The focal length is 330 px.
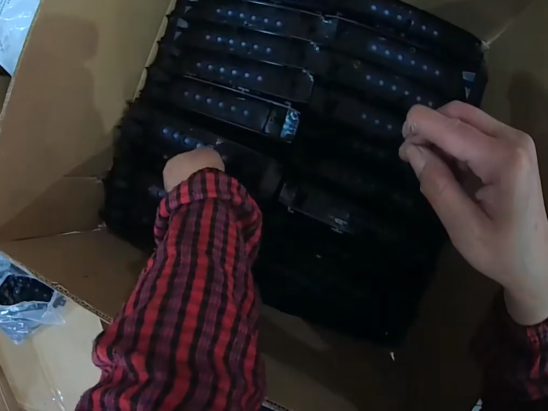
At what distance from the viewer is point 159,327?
0.567ft

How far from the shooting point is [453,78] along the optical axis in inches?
17.20

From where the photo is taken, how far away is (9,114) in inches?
10.49

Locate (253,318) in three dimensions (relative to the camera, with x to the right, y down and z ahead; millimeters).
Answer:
(-12, 84, 239)

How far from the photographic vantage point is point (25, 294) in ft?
1.764

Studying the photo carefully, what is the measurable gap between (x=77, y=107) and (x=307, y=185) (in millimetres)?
333

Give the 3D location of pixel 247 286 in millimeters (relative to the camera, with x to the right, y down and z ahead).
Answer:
(-18, 61, 244)

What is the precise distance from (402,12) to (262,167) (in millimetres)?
332

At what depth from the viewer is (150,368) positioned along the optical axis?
0.145 metres

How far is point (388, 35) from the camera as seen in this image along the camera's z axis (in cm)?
43.8

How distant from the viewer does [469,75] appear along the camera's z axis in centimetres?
42.7

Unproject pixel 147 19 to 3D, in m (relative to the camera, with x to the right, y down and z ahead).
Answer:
(-0.187, -0.296, 0.434)

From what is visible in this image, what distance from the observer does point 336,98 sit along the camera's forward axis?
458 mm

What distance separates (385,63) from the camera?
1.475 ft
